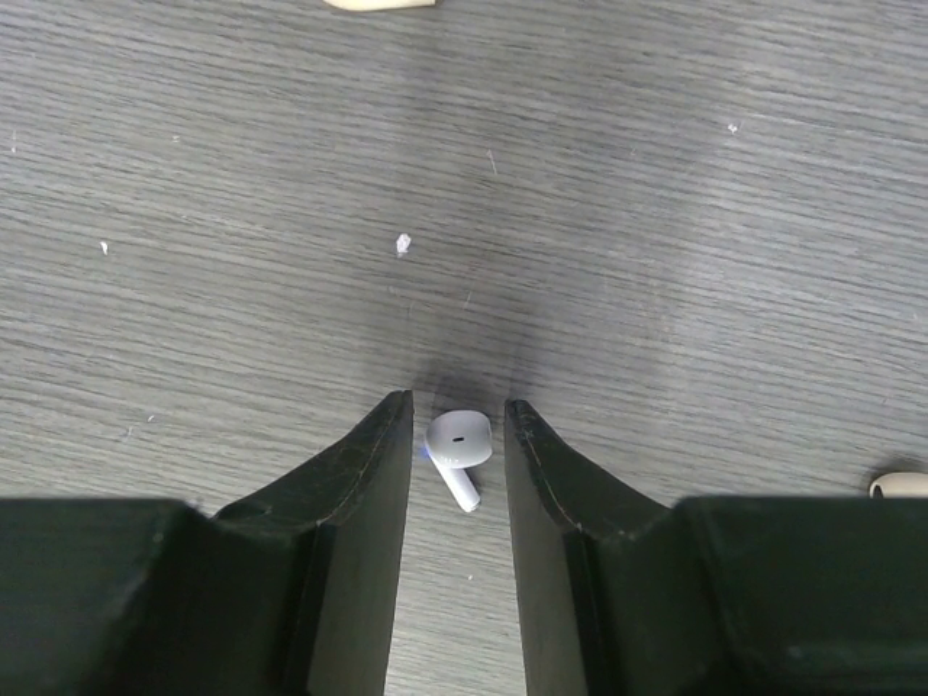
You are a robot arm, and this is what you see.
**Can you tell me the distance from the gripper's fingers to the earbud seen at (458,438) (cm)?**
0.6 cm.

